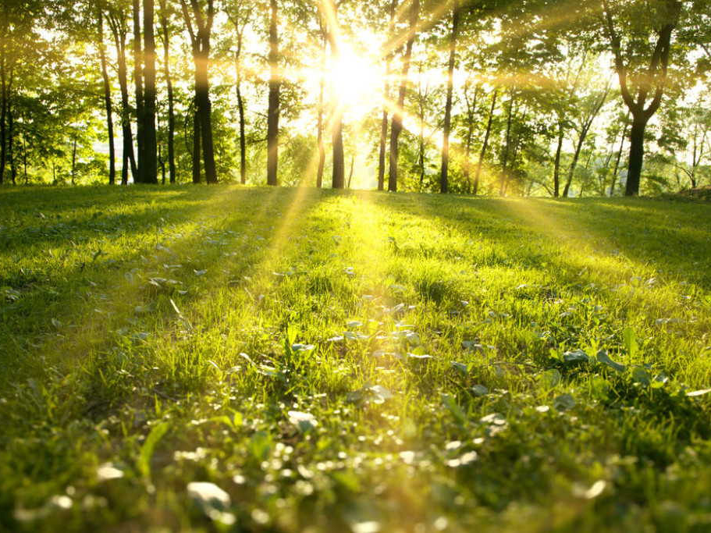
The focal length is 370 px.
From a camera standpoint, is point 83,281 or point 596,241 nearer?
point 83,281

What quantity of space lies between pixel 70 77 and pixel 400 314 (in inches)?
1185

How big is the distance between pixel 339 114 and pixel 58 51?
51.7 ft

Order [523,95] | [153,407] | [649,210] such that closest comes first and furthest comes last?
[153,407], [649,210], [523,95]

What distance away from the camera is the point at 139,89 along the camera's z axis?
18668 millimetres

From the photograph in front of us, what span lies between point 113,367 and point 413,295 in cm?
253

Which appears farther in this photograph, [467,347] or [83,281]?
[83,281]

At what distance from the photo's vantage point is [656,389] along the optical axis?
6.84 ft

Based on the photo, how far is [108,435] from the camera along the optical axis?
169cm

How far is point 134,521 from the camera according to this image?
1161 mm

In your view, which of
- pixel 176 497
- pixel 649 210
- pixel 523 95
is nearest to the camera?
pixel 176 497

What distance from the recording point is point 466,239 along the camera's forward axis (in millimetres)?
6561

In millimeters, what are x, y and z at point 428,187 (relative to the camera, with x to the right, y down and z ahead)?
(7885, -8477, 40211)

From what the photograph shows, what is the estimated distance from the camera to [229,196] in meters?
11.5

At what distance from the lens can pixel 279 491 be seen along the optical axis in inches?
52.8

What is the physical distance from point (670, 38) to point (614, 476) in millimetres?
26281

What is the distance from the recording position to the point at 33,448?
1.51 meters

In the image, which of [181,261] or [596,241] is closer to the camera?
[181,261]

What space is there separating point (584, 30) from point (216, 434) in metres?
25.8

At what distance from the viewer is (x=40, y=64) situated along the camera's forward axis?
822 inches

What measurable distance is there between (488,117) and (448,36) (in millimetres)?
15617

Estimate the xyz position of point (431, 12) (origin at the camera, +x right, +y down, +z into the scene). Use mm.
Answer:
(4276, -14185, 20918)

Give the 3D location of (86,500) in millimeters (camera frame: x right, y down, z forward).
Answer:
(-845, 735, 1171)
